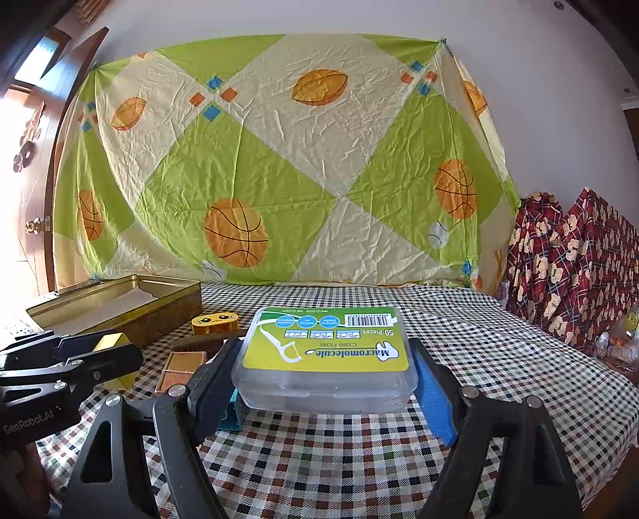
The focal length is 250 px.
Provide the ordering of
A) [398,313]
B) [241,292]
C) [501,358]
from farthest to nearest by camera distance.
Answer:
[241,292], [501,358], [398,313]

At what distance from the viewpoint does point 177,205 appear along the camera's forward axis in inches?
19.53

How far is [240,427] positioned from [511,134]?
91.6 cm

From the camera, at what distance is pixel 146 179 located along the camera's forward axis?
47.1 centimetres

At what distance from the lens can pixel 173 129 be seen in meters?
0.454

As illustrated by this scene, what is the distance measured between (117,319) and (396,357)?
0.909ft

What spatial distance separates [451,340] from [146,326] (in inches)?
15.97

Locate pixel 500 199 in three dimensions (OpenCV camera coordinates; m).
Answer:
(0.531, -0.227, 0.566)

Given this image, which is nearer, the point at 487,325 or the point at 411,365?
the point at 411,365

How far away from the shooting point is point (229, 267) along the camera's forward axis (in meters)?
0.540

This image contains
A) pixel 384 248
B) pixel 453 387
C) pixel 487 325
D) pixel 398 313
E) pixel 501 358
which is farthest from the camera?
pixel 384 248

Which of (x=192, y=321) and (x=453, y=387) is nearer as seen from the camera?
(x=453, y=387)

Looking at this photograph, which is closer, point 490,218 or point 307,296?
point 307,296

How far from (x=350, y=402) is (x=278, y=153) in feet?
1.748

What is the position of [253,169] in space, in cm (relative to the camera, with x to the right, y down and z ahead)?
(-15.5, -23.6, 49.7)

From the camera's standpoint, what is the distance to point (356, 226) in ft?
1.767

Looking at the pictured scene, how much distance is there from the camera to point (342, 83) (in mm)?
473

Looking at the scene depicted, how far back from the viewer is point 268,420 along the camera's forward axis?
161mm

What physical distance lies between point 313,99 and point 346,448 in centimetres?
63.7

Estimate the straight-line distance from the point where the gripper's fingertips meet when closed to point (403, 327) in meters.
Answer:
0.043

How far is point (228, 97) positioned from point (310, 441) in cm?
67.5

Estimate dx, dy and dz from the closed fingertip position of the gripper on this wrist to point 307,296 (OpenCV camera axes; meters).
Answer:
(-0.031, 0.008, 0.363)

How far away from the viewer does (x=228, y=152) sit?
0.484 metres

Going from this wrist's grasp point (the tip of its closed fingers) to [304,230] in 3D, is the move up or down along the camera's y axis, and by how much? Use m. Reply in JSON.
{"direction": "up", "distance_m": 0.134}

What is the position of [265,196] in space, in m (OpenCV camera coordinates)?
(-0.125, -0.172, 0.511)

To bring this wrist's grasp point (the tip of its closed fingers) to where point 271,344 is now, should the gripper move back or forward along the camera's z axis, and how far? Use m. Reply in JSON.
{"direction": "back", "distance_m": 0.026}

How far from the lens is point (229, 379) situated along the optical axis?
90mm
